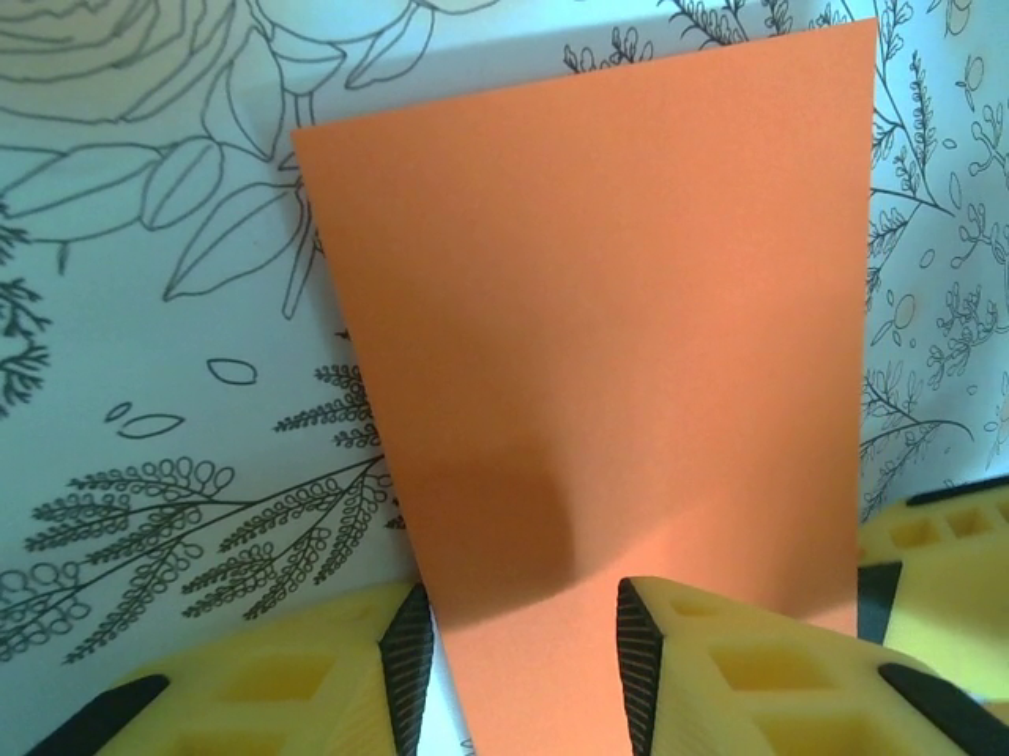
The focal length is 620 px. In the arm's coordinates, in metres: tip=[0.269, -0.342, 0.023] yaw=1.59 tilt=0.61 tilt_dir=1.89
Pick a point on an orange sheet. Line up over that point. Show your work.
Orange sheet: at (601, 271)
Spot straight below the gripper: (503, 587)
Error right in the image ≈ 0.016 m
Error up in the image ≈ 0.050 m
Image right, in the arm's axes = (cos(yaw), sin(yaw)) = (cos(1.59), sin(1.59)) = (-0.019, 1.000)
Image up, in the arm's axes = (-sin(yaw), cos(yaw)) = (-1.000, -0.019)
Move = error right * image right + error up * image up = 0.016 * (-0.019, 1.000) + 0.050 * (-1.000, -0.019) = (-0.050, 0.015) m
New position = tip + move = (0.269, -0.342) + (-0.050, 0.015) = (0.219, -0.327) m
Length of the move = sqrt((-0.050)^2 + 0.015^2) = 0.052 m
Lined up before moving (within 0.02 m)? 0.052 >= 0.02, so no
